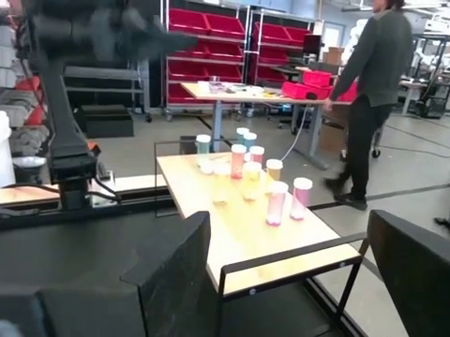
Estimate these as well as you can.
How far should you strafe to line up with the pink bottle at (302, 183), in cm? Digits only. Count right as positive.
5.3
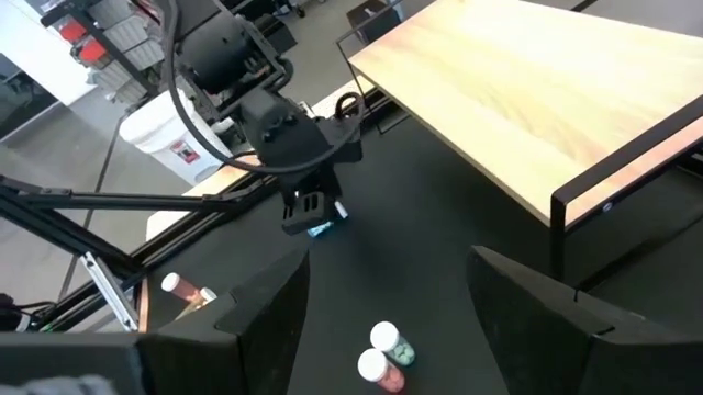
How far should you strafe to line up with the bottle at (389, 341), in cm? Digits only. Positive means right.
2.2
